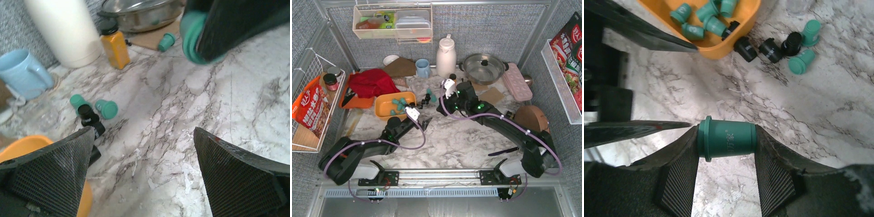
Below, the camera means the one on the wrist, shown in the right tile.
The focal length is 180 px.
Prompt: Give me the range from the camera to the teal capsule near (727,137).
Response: 12.9 centimeters.

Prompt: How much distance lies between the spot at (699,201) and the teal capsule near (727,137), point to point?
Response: 24.9 centimeters.

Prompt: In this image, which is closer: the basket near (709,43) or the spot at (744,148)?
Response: The spot at (744,148).

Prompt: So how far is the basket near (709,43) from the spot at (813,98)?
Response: 23.7 centimeters.

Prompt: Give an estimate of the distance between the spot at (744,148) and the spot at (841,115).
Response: 26.1 centimeters.

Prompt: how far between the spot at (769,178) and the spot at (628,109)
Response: 19.3 centimeters.

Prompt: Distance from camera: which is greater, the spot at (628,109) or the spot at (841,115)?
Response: The spot at (841,115).

